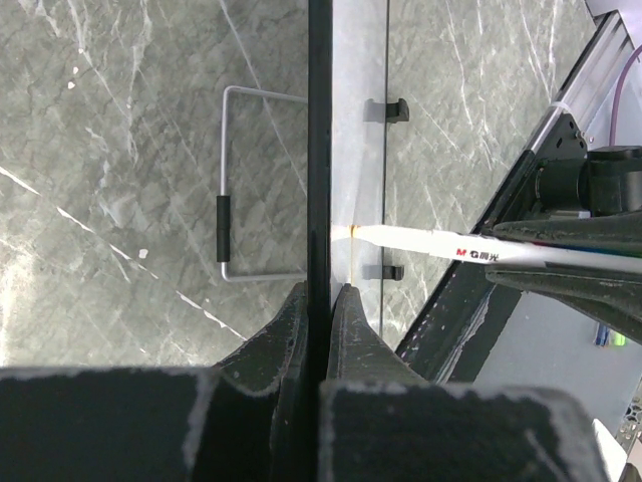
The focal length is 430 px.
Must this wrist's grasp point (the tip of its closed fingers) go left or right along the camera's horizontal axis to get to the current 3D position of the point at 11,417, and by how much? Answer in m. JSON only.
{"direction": "left", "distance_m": 0.026}

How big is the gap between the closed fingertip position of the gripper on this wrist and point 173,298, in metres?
0.224

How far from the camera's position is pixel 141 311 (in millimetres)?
329

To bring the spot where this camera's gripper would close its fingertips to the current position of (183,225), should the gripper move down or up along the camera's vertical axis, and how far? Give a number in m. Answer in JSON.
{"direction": "up", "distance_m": 0.030}

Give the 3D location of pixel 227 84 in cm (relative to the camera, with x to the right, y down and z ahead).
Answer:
(-7.3, -12.2, 34.4)

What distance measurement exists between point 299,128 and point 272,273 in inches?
5.02

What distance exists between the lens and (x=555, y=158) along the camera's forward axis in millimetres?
533

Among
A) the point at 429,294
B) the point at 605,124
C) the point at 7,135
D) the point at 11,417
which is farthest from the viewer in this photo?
the point at 605,124

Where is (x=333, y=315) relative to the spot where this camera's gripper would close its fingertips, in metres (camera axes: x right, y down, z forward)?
(0.001, 0.001, -0.037)

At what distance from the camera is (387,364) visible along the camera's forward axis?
8.0 centimetres

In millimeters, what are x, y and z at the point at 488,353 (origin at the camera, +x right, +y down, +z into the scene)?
(202, 137, 511)

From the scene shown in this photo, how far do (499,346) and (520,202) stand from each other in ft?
0.591

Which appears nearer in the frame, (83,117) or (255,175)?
(83,117)

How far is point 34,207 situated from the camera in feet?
0.958

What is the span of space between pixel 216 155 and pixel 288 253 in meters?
0.102

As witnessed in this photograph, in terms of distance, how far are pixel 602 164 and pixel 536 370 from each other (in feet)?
0.958

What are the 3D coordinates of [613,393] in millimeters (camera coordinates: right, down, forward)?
(481, 250, 678)

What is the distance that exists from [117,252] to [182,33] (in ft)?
0.548

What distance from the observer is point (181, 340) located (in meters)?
0.344

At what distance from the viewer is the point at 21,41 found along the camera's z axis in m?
0.281

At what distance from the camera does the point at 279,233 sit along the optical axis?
0.376 metres

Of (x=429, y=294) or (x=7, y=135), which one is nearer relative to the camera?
(x=7, y=135)

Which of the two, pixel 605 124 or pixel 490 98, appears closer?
pixel 490 98

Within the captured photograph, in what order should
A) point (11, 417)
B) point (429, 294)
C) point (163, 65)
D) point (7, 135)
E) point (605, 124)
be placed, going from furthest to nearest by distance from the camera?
point (605, 124) > point (429, 294) > point (163, 65) > point (7, 135) > point (11, 417)

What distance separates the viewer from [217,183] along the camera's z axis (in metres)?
0.347

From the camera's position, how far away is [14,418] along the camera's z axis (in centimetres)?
3.3

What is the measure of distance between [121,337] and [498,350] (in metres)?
0.423
